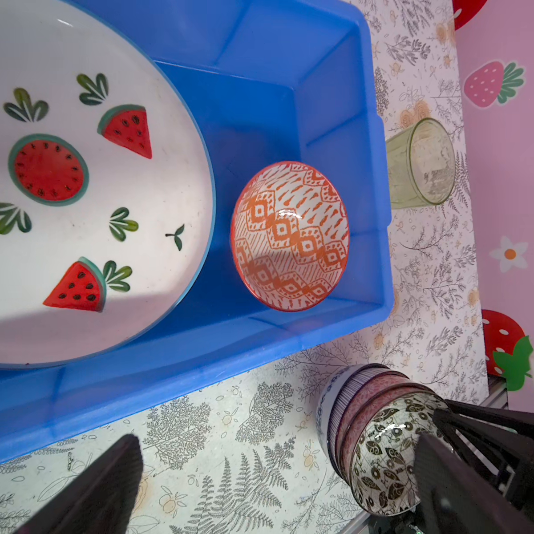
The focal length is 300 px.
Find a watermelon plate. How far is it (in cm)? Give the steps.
Position in the image: (26, 185)
Edge pixels: (31, 198), (66, 142)
Size in pixels = √((66 - 31)² + (198 - 142)²) = 66 px
Actual size ≈ 3.9 cm
Distance from the camera = focal length × actual size / size in pixels = 300 × 3.9 / 66 = 17.7 cm
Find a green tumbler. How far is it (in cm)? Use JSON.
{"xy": [420, 161], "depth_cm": 30.1}
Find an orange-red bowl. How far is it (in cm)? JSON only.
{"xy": [291, 236], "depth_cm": 30.3}
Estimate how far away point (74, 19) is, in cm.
18.3
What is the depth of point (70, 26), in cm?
18.4
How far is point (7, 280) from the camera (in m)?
0.182
